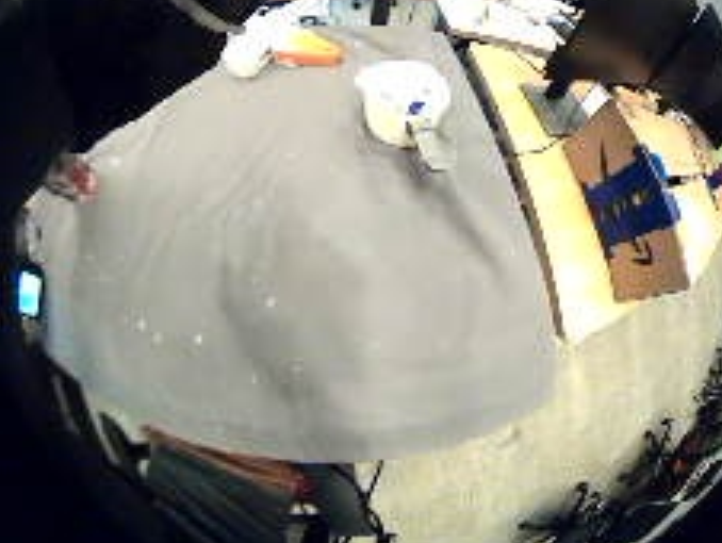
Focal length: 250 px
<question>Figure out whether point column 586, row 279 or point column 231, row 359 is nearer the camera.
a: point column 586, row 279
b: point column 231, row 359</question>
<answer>b: point column 231, row 359</answer>
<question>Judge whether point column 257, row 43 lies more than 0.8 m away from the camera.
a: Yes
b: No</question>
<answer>b: No</answer>
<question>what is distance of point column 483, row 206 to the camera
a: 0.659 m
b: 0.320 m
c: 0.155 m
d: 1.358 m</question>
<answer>b: 0.320 m</answer>
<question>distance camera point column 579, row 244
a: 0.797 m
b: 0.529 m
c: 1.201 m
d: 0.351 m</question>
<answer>d: 0.351 m</answer>
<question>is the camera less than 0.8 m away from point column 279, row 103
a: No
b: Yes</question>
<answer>b: Yes</answer>
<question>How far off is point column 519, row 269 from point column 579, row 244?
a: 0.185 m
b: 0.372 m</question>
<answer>a: 0.185 m</answer>
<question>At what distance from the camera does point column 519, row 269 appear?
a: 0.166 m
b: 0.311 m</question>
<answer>b: 0.311 m</answer>
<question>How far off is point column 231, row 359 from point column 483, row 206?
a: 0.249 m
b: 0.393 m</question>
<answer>b: 0.393 m</answer>
